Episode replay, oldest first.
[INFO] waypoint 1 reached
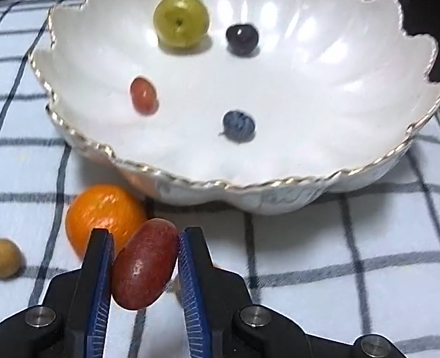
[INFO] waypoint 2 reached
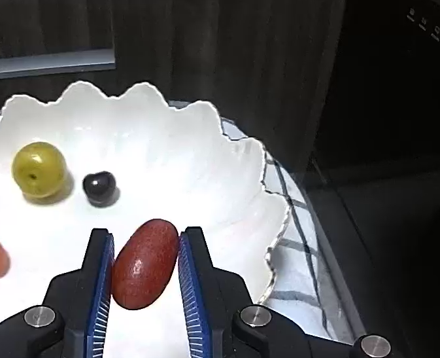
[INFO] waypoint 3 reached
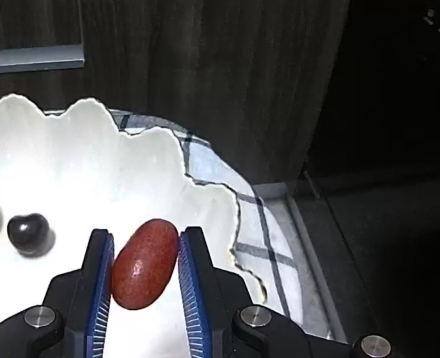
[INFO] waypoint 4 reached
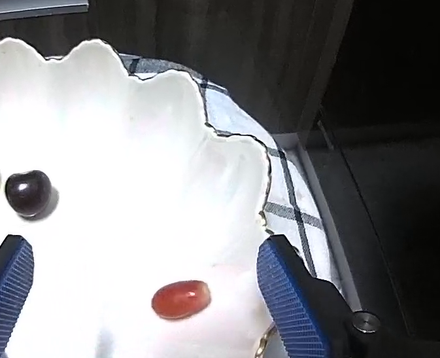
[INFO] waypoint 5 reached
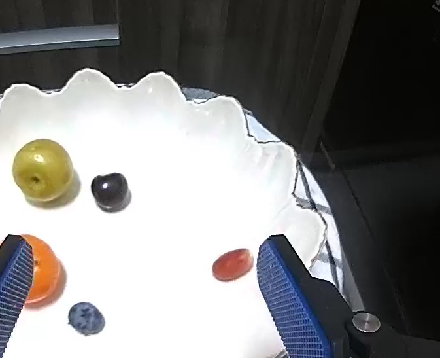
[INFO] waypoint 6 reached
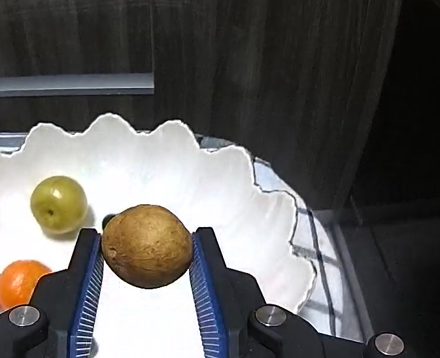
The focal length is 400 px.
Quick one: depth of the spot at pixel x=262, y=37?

I'd estimate 62.1cm.

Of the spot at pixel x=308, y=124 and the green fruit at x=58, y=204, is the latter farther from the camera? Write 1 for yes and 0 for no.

0

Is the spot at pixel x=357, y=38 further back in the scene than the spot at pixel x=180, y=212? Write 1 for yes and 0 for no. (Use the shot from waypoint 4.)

1

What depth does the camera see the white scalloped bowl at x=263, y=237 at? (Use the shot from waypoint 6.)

Looks like 28.8cm.

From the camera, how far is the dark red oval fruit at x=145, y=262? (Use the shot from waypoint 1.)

It's 11.2cm away.

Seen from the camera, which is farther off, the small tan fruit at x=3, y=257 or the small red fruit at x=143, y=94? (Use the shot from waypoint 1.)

The small red fruit sits farther back.

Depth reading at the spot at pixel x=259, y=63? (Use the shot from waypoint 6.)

That's 65.2cm.

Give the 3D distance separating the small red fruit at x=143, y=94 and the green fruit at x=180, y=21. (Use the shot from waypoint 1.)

Roughly 8.0cm in a straight line.

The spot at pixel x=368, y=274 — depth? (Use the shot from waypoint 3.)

Roughly 60.2cm.

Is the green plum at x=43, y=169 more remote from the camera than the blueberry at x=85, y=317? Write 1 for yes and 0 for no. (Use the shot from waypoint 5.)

1

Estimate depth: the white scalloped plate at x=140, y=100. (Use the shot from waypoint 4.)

I'd say 23.1cm.

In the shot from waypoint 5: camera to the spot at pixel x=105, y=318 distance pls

25.0cm from the camera.

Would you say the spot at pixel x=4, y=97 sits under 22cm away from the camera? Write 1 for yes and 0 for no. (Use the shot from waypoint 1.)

0

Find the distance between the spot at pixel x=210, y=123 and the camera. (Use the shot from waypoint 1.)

Depth: 28.5cm.

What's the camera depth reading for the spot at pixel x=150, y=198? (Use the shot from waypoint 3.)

That's 25.7cm.

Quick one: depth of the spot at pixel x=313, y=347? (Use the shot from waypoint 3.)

Depth: 7.6cm.

